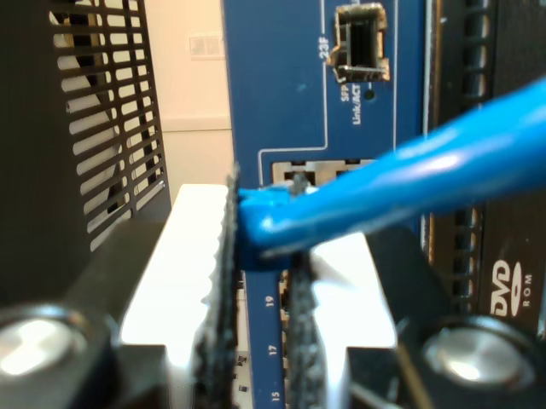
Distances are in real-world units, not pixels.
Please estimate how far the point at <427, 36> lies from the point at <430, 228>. Somewhere around 42 mm.
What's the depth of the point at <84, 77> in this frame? Close to 369 mm.
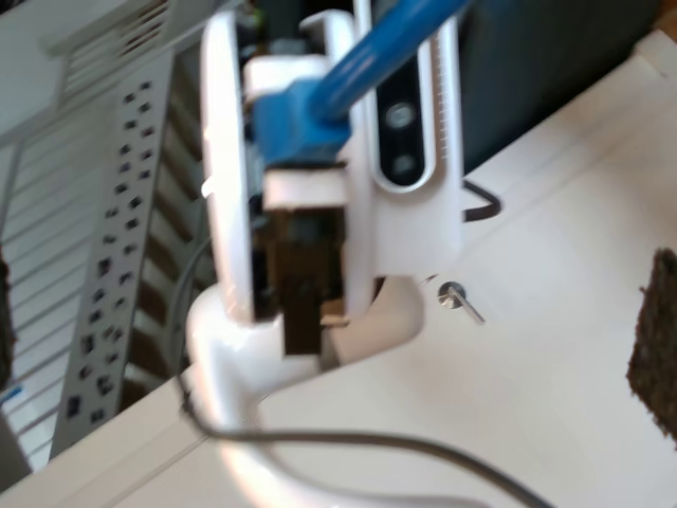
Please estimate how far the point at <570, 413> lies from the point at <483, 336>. Somewhere around 224 mm.
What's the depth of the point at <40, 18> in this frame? Close to 2406 mm.
